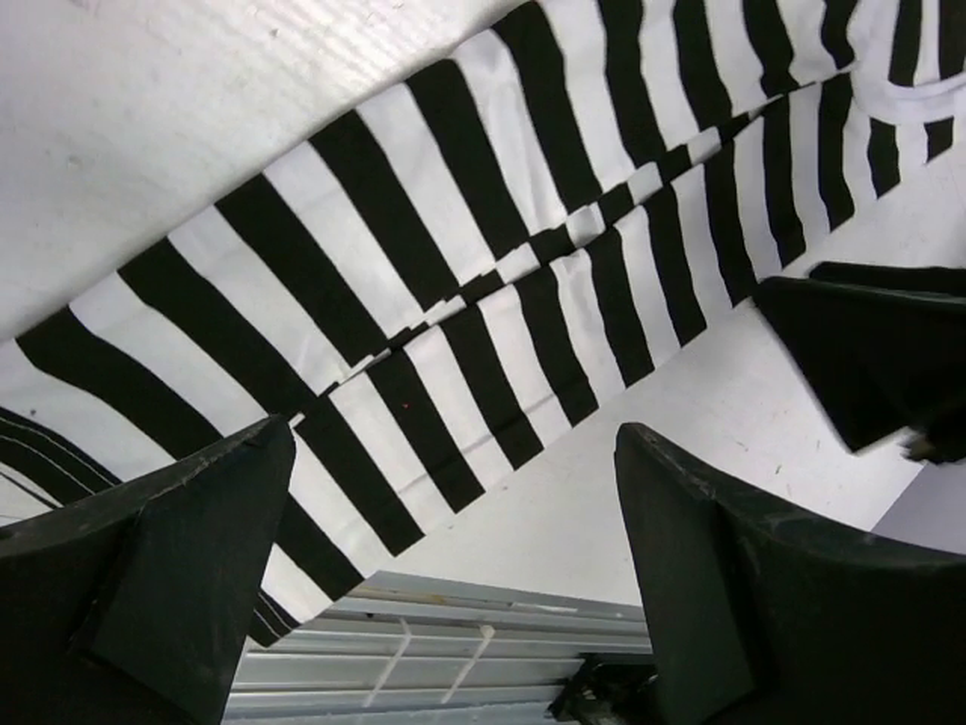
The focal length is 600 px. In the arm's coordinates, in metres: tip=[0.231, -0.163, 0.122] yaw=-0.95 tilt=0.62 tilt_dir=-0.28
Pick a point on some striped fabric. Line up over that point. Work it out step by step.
Striped fabric: pixel (507, 234)
Where the gripper would land: (326, 291)
Gap right in the picture ≈ 0.081 m
Gap up in the picture ≈ 0.011 m
Picture right, in the arm's axes = (cos(yaw), sin(yaw)) = (cos(-0.95), sin(-0.95)) = (0.582, -0.813)
Picture up, in the arm's axes = (-sin(yaw), cos(yaw)) = (0.813, 0.582)
Move = gap right × picture right + gap up × picture up = 0.081 × (0.582, -0.813) + 0.011 × (0.813, 0.582) = (0.056, -0.059) m
Goal = tip + move = (0.231, -0.163) + (0.056, -0.059) = (0.287, -0.222) m
Distance to move = √(0.056² + (-0.059)²) = 0.081 m
Already lined up (within 0.02 m)? 0.081 ≥ 0.02, so no
